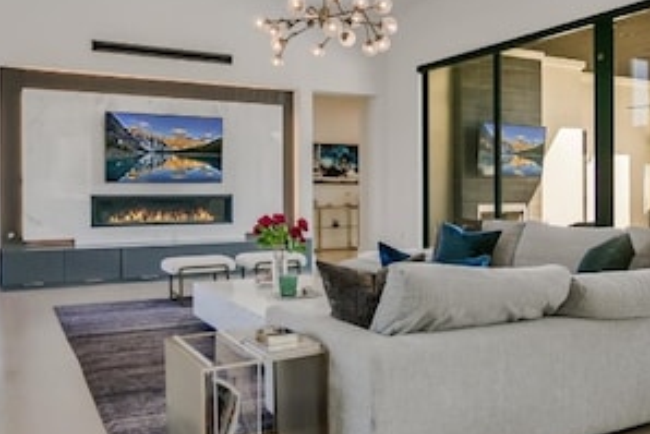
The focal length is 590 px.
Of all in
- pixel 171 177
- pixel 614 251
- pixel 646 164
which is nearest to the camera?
pixel 614 251

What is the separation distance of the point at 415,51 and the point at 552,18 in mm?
2323

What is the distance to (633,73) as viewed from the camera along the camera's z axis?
5.75 m

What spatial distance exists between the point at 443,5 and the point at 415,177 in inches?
92.2

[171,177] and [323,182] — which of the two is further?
[323,182]

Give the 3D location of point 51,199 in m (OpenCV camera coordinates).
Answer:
(-3.28, -0.22, 6.89)

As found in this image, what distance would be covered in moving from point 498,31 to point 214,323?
16.0ft

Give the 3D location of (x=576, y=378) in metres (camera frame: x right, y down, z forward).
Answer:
(1.04, 0.66, 2.52)

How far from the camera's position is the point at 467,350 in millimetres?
2237

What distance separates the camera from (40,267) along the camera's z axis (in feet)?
21.2

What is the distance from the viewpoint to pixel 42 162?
6.83 metres

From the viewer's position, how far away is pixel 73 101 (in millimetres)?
6972

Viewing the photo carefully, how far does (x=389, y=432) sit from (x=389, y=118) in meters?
7.17

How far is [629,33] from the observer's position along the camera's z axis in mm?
5690

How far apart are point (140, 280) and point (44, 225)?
130cm

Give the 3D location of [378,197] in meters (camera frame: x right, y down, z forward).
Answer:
(0.80, -0.33, 9.06)

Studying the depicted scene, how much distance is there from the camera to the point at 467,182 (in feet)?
25.3

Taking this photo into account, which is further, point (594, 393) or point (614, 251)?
point (614, 251)

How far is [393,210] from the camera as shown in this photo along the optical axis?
8756mm

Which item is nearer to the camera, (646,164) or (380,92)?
(646,164)

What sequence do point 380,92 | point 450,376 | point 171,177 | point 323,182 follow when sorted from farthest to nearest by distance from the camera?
point 323,182, point 380,92, point 171,177, point 450,376

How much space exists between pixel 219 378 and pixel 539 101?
5711 millimetres

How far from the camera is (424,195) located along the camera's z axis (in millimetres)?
8212
